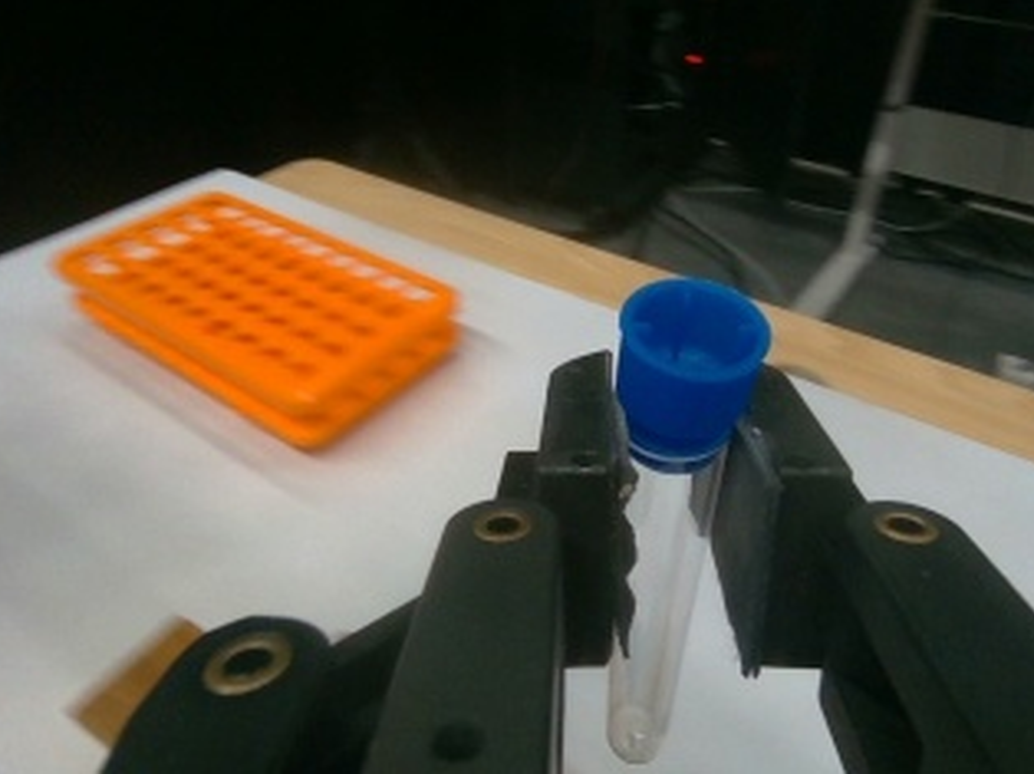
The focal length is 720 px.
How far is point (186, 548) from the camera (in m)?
0.337
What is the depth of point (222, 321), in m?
0.399
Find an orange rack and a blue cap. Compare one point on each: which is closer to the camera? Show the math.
Orange rack: pixel (294, 321), depth ≈ 39.9 cm
Blue cap: pixel (696, 334), depth ≈ 7.4 cm
Compare the depths: 7.4 < 39.9
Closer: blue cap
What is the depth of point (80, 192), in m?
1.116
